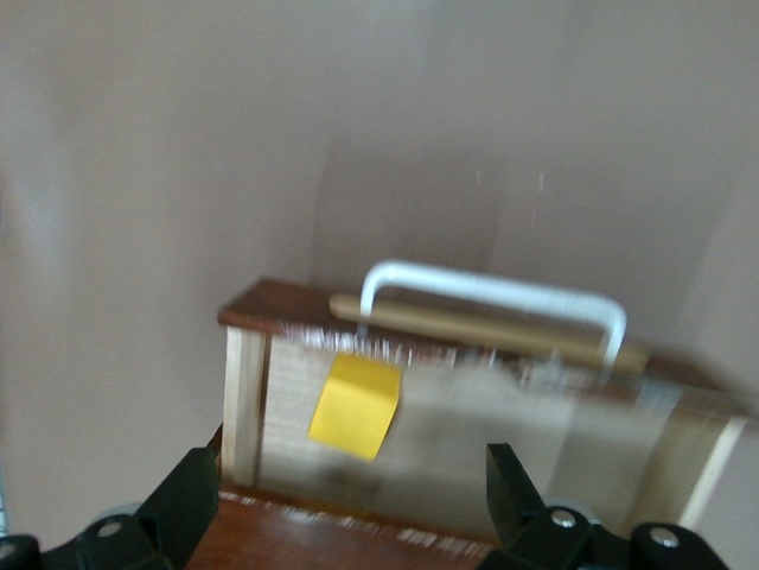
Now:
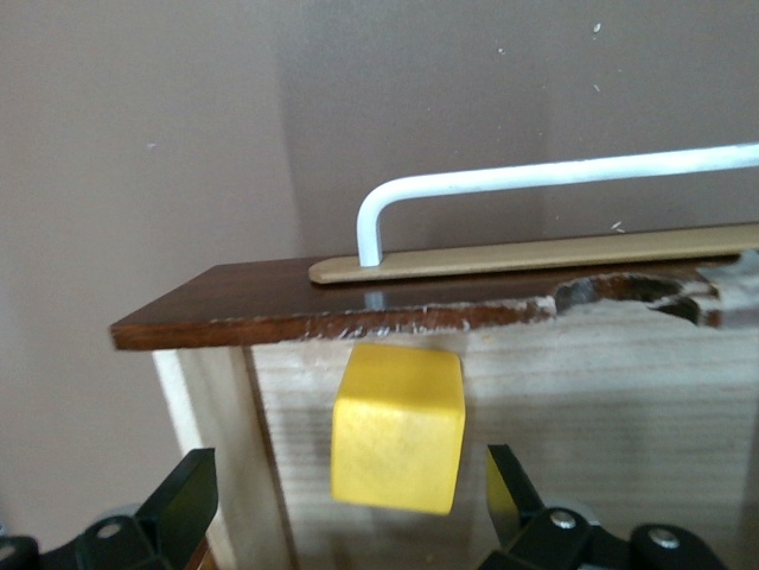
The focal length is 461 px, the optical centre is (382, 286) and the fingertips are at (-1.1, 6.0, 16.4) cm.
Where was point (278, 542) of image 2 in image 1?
[251, 465]
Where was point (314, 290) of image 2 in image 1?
[331, 317]
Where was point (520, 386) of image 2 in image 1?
[430, 397]
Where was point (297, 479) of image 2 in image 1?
[275, 425]
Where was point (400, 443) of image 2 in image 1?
[357, 413]
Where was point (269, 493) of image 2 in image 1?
[255, 431]
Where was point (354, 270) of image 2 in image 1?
[355, 310]
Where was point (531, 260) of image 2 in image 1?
[453, 325]
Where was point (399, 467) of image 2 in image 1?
[352, 427]
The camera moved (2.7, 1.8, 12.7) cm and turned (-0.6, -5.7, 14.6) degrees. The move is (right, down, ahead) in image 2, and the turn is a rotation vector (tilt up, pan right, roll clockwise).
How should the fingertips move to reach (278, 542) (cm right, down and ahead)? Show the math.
Same point in image 1: (251, 465)
Lens distortion: small
With the camera's turn undone = (251, 465) rotated by (0.6, 5.7, -14.6) degrees = (346, 477)
Parallax in x = 346 - 278 = 68 px
Pixels from centre = 346 - 382 = -36 px
Depth = (focal length * move right - pixels from centre * move ahead) / parallax = (461 * 2.7 - (-36) * 12.7) / 68 = (1244.7 - (-457.2)) / 68 = 1701.9 / 68 = 25.0 cm
Right of the camera = (x - centre x) * depth / focal length = (278 - 382) * 25.0 / 461 = -5.6 cm
Down from the camera = (y - centre y) * depth / focal length = (542 - 286) * 25.0 / 461 = 13.9 cm
From the fingertips = (right, down, depth) - fingertips = (-5.6, 13.9, 25.0) - (-1.1, 6.0, 16.4) = (-4.5, 7.9, 8.6) cm
Is that point where the fingertips would close? no
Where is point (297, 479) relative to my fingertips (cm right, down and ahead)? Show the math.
Same point in image 1: (275, 425)
Lens distortion: small
With the camera's turn undone = (275, 425) rotated by (0.6, 5.7, -14.6) degrees = (359, 434)
Parallax in x = 359 - 297 = 62 px
Pixels from centre = 359 - 382 = -23 px
Depth = (focal length * move right - pixels from centre * move ahead) / parallax = (461 * 2.7 - (-23) * 12.7) / 62 = (1244.7 - (-292.1)) / 62 = 1536.8 / 62 = 24.8 cm
Right of the camera = (x - centre x) * depth / focal length = (297 - 382) * 24.8 / 461 = -4.6 cm
Down from the camera = (y - centre y) * depth / focal length = (479 - 286) * 24.8 / 461 = 10.4 cm
From the fingertips = (right, down, depth) - fingertips = (-4.6, 10.4, 24.8) - (-1.1, 6.0, 16.4) = (-3.5, 4.4, 8.4) cm
Is that point where the fingertips would close? no
